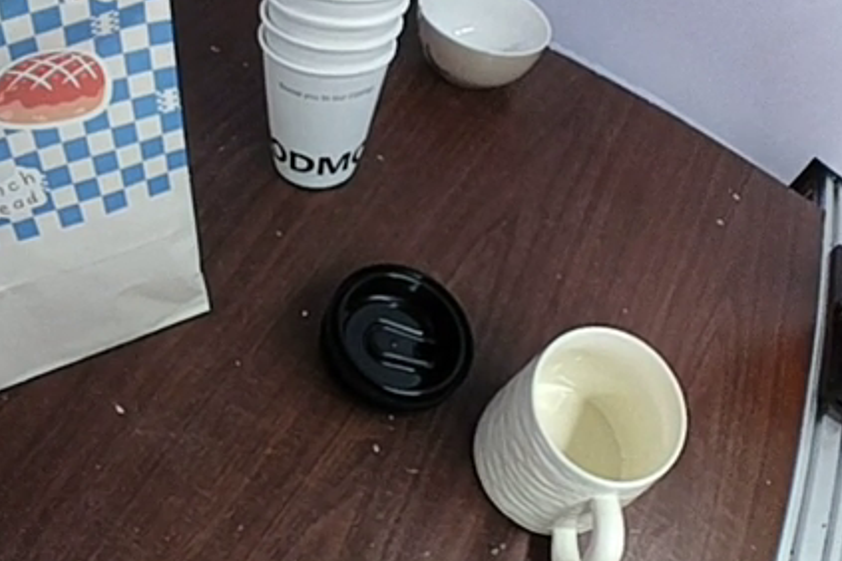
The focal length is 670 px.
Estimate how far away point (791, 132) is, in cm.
62.4
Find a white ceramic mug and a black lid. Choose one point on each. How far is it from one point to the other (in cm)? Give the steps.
White ceramic mug: pixel (586, 424), depth ~ 40.7 cm
Black lid: pixel (397, 339), depth ~ 39.6 cm
Gap in the image plane ~ 13.0 cm
Depth gap = 40.7 - 39.6 = 1.1 cm
Straight-line distance = sqrt(gap in the image plane**2 + depth gap**2) = sqrt(13.0**2 + 1.1**2) = 13.0 cm
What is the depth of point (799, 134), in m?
0.62
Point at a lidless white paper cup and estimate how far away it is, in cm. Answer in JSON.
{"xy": [321, 110], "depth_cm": 40.0}
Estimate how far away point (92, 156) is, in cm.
27.7
